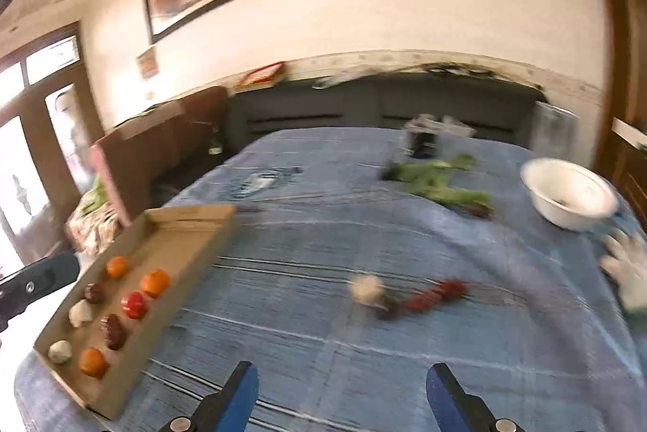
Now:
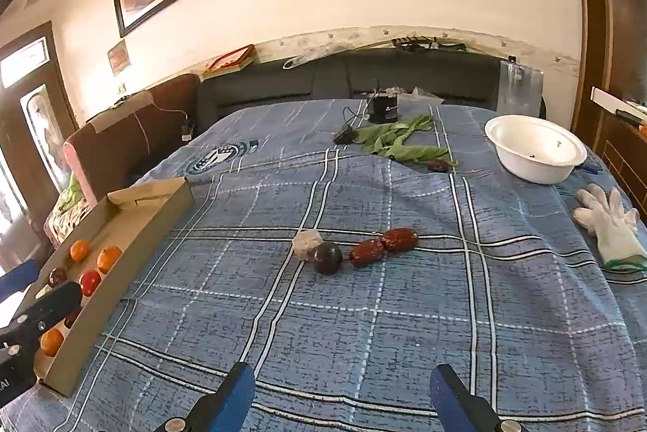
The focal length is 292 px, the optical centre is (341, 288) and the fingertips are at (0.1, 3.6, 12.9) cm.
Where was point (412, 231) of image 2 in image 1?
[461, 280]
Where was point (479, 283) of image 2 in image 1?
[519, 332]
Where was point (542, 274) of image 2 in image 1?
[571, 323]
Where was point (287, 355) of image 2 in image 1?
[352, 397]
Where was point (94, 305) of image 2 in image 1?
[144, 333]
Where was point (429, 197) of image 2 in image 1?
[474, 244]
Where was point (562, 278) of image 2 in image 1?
[588, 326]
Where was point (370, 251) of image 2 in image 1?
[424, 299]
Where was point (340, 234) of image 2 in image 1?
[394, 279]
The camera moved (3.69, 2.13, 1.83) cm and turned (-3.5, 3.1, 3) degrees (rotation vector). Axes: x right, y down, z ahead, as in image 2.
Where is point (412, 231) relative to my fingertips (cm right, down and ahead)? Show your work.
Same point in image 1: (461, 280)
Lens distortion: too large to triangulate
Depth by eye: about 23.5 cm
Right of the camera: about 5.9 cm
Down from the camera: about -4.8 cm
From the fingertips = (right, down, depth) - fingertips = (5.9, -4.8, 23.5) - (0.1, 3.6, 12.9) = (5.8, -8.4, 10.6) cm
Is that point where the fingertips would close? no
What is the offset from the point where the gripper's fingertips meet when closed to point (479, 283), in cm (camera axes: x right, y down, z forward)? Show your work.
Same point in image 1: (519, 332)
Lens distortion: too large to triangulate
Depth by eye: about 21.0 cm
Right of the camera: about 10.8 cm
Down from the camera: about -0.5 cm
From the fingertips = (right, down, depth) - fingertips = (10.8, -0.5, 21.0) - (0.1, 3.6, 12.9) = (10.7, -4.1, 8.1) cm
Is that point where the fingertips would close? no
